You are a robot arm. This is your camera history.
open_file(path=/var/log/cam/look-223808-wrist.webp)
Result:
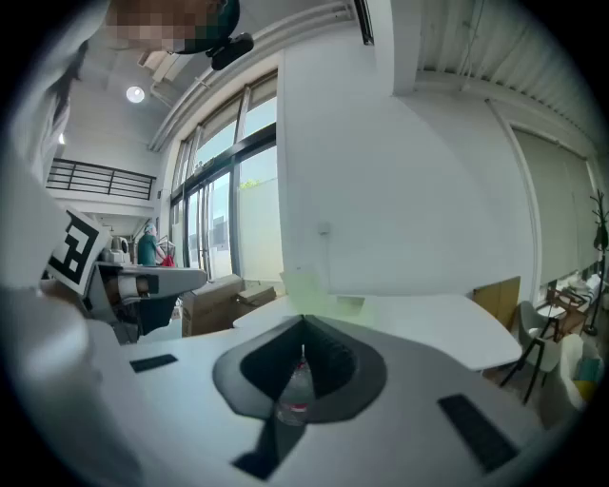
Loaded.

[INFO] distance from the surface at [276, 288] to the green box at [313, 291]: 97.9 centimeters
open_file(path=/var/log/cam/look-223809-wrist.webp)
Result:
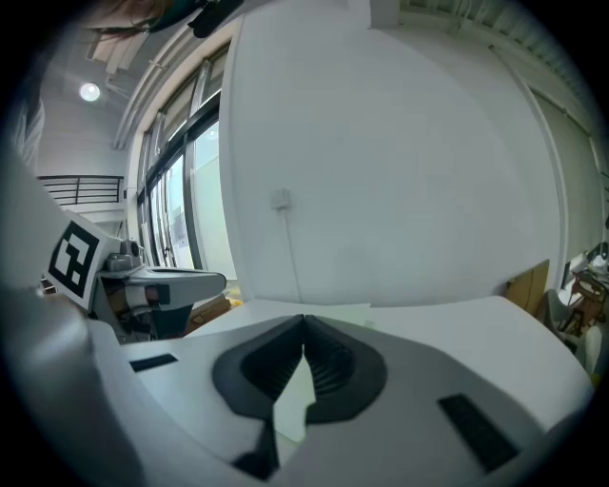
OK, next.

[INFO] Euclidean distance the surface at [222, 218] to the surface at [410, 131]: 150.5 centimeters
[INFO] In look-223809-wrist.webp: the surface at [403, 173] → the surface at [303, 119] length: 52.4 centimeters
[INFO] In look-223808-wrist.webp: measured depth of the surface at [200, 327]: 73.8 centimeters
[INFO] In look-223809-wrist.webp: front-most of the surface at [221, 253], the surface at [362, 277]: The surface at [362, 277]
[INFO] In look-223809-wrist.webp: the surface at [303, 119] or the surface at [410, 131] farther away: The surface at [303, 119]
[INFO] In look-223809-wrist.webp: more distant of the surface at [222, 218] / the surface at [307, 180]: The surface at [222, 218]
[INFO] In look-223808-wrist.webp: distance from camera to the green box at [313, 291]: 76.5 centimeters
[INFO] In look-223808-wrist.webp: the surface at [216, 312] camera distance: 88.8 centimeters
